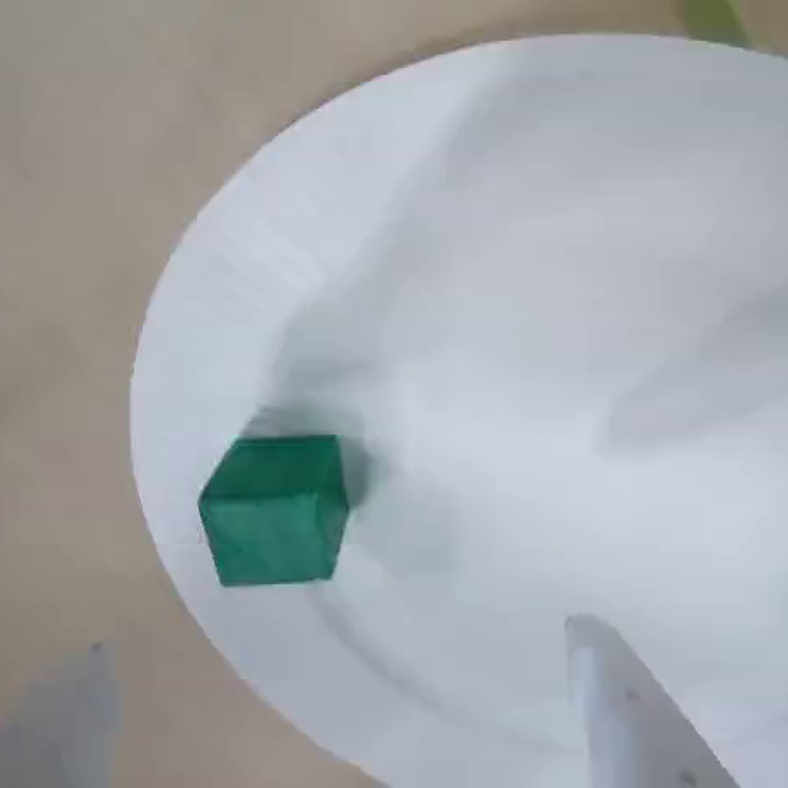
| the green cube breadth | 2.8 centimeters |
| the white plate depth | 8.9 centimeters |
